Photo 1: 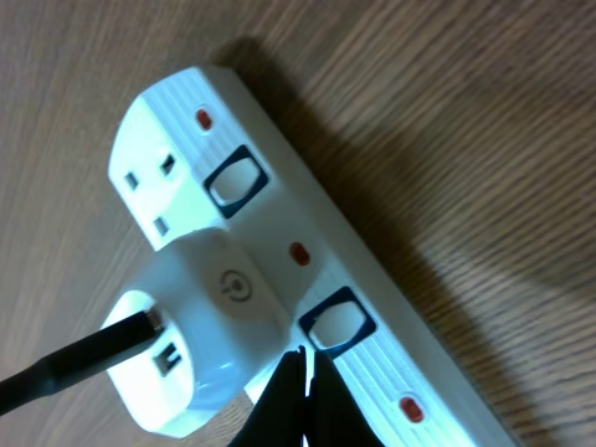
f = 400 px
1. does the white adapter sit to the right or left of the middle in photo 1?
Left.
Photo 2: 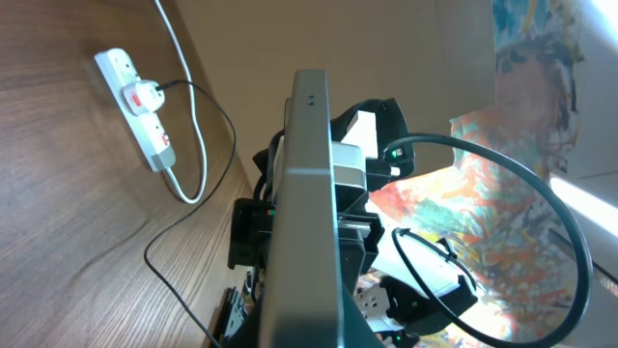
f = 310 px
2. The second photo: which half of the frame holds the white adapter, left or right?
Left.
